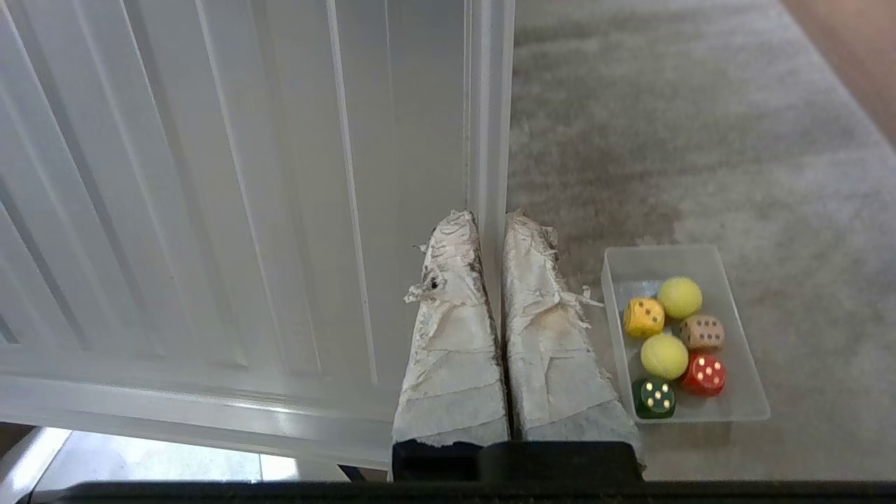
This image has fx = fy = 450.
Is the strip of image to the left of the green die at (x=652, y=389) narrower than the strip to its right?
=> no
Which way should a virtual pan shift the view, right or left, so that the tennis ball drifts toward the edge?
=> left
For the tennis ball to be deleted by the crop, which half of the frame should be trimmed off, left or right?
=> right
